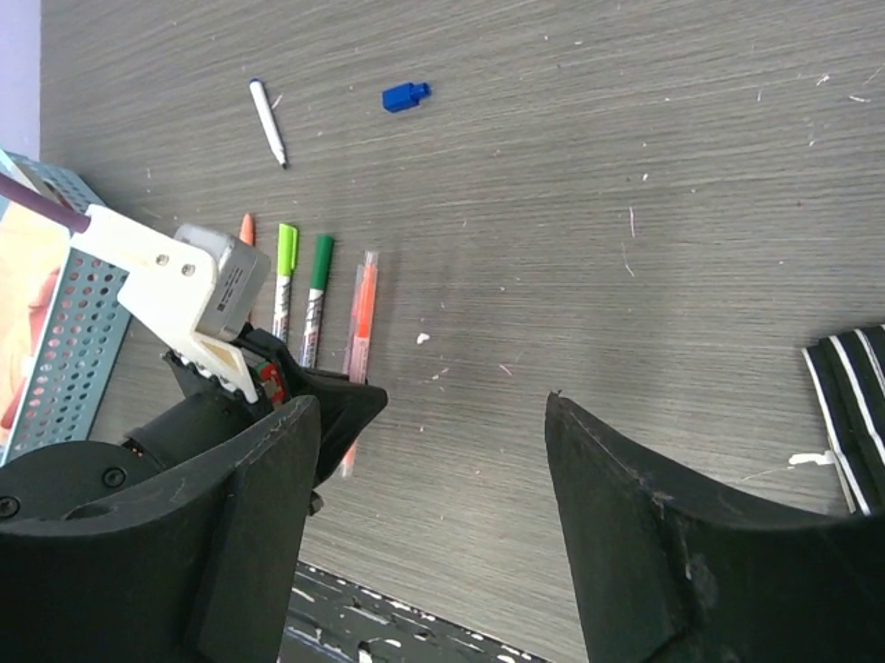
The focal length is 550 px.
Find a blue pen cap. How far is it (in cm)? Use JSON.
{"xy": [405, 97], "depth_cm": 36.4}
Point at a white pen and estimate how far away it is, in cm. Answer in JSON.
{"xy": [267, 122], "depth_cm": 44.2}
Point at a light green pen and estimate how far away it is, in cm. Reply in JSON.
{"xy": [285, 265], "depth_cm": 43.1}
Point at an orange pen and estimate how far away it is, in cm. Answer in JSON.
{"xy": [362, 307], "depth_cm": 39.0}
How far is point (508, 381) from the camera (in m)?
0.341
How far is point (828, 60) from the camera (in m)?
0.251
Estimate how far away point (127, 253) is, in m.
0.213
